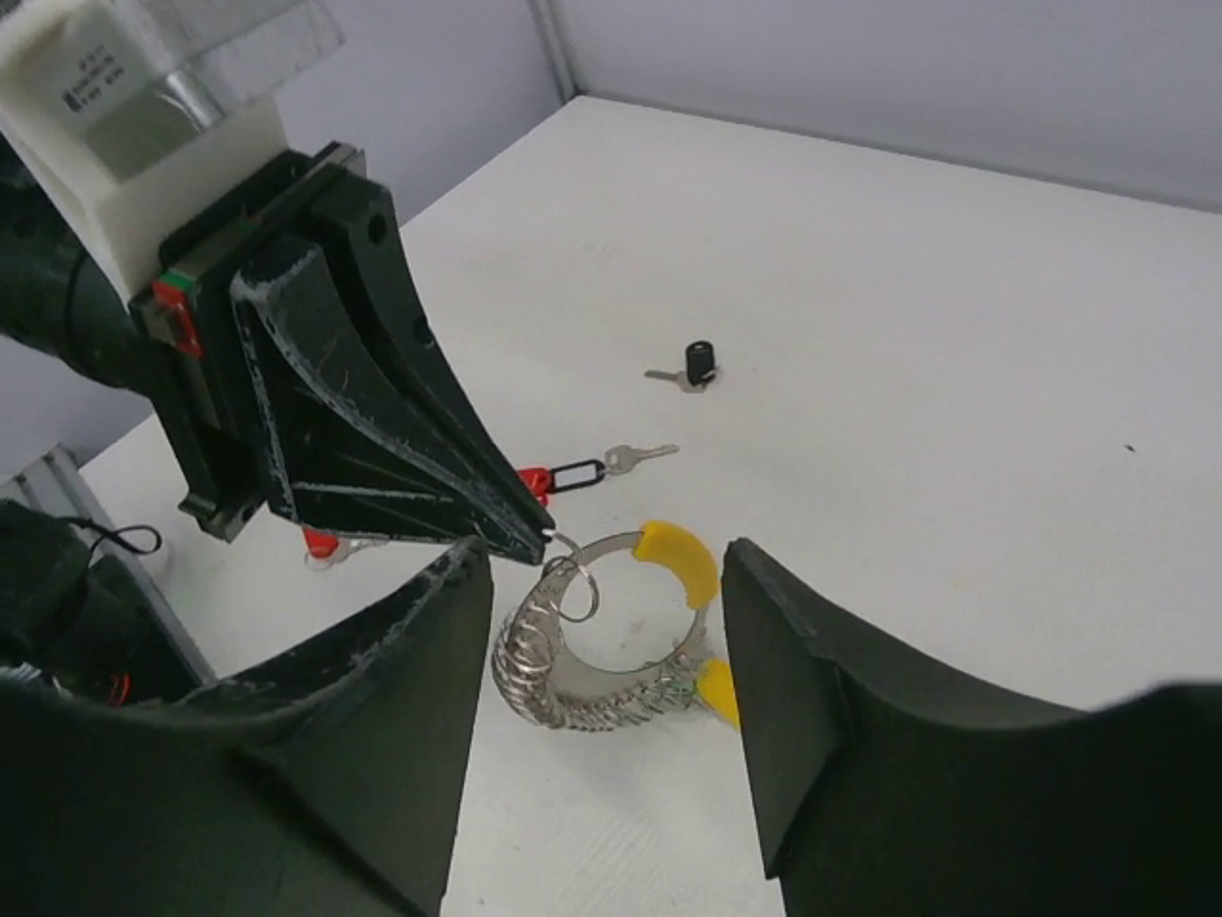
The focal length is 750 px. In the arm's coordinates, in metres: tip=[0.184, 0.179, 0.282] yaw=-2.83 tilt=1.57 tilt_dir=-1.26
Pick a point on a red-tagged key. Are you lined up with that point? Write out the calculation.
Red-tagged key: pixel (583, 469)
Spot straight below the gripper: (757, 852)
Offset right in the image ~ -0.094 m
Offset up in the image ~ 0.254 m
Image right, in the arm's axes = (cos(yaw), sin(yaw)) = (cos(-2.83), sin(-2.83)) = (-0.952, -0.307)
Image up, in the arm's axes = (-sin(yaw), cos(yaw)) = (0.307, -0.952)
Move = offset right * image right + offset up * image up = -0.094 * (-0.952, -0.307) + 0.254 * (0.307, -0.952) = (0.167, -0.213) m
Goal = tip + move = (0.184, 0.179) + (0.167, -0.213) = (0.351, -0.034) m
Distance to move = sqrt(0.167**2 + (-0.213)**2) = 0.271 m
Lined up (within 0.02 m)? 0.271 >= 0.02, so no
